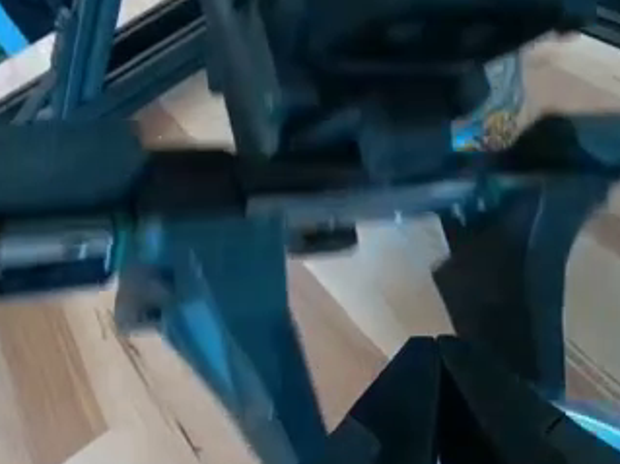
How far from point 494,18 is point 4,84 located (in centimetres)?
44.9

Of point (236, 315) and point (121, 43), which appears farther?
point (121, 43)

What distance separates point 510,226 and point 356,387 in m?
0.09

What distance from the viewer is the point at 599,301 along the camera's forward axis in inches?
8.18

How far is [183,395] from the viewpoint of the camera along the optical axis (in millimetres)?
249

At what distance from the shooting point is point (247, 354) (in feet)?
0.44

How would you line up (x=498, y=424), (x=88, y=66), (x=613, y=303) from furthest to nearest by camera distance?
(x=88, y=66)
(x=613, y=303)
(x=498, y=424)

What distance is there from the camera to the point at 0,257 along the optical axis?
0.425 feet

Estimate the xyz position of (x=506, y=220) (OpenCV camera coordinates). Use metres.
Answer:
(0.055, -0.003, 0.171)

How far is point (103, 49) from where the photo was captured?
1.255 feet

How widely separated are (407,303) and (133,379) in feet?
0.38

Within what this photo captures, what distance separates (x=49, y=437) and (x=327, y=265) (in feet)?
0.43

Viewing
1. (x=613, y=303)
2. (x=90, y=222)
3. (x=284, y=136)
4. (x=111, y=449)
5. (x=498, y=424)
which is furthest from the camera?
(x=111, y=449)

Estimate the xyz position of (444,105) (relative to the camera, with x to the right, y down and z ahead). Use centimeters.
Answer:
(3.5, -3.2, 16.0)

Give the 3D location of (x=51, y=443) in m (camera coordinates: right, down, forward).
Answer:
(-0.101, 0.084, 0.257)

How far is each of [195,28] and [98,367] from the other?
0.24m

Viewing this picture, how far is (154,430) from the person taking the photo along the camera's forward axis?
243 millimetres

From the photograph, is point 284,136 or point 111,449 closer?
point 284,136

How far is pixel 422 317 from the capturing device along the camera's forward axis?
231 mm

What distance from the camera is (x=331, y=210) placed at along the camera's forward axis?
0.512ft

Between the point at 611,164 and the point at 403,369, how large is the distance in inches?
4.41

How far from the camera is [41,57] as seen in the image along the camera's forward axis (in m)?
0.50
